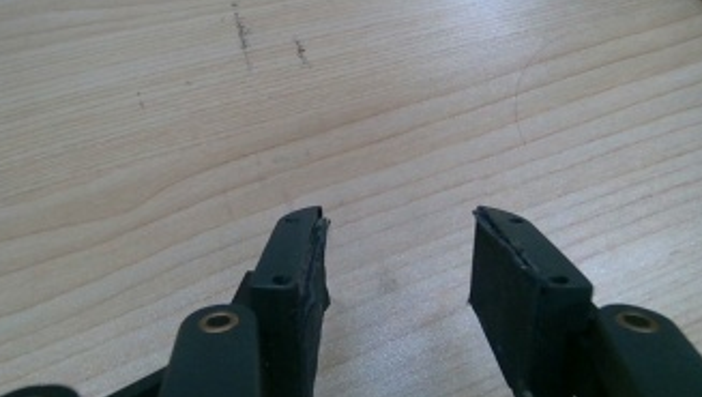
distant one of the spot at pixel (548, 395), the spot at pixel (142, 322): the spot at pixel (142, 322)
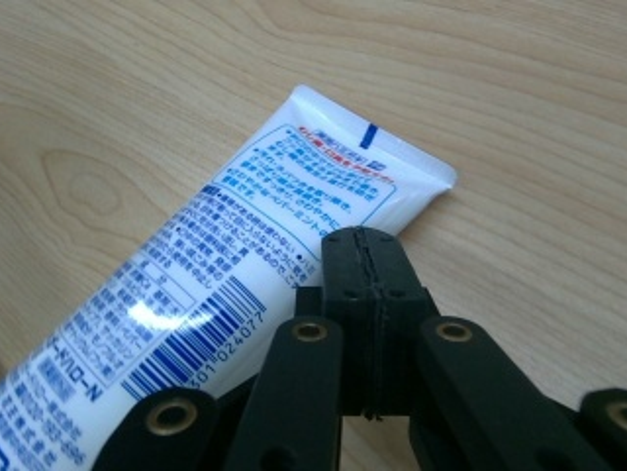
distant one of the spot at pixel (232, 385), the spot at pixel (571, 50): the spot at pixel (571, 50)
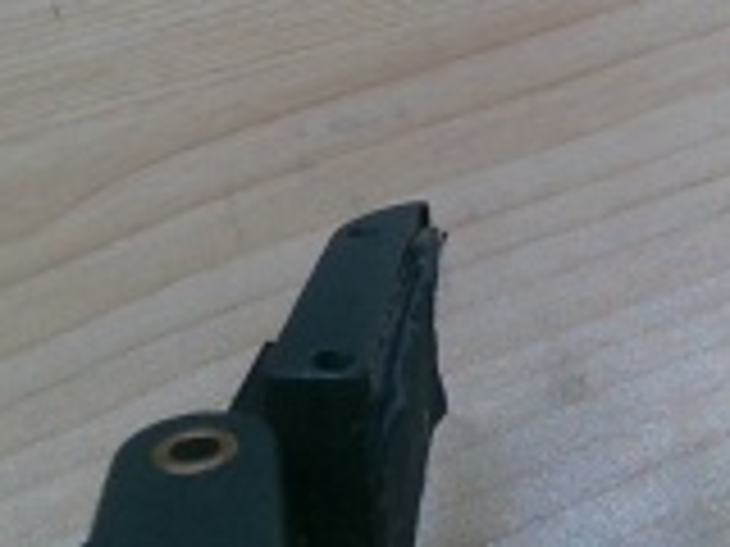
distant one of the spot at pixel (458, 252), the spot at pixel (390, 453): the spot at pixel (458, 252)
